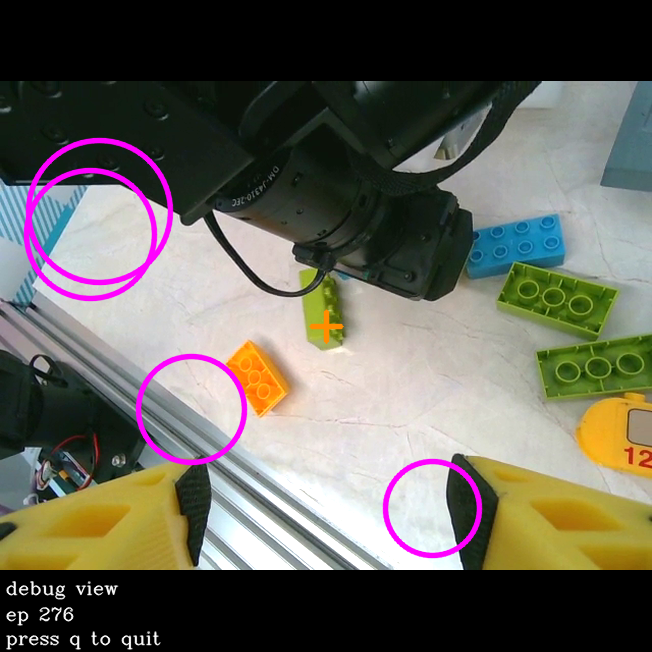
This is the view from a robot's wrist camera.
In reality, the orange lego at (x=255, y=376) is 0.036 meters wide.
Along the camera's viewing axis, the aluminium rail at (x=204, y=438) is 0.375 meters out.
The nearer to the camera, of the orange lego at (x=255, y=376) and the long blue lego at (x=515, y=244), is the long blue lego.
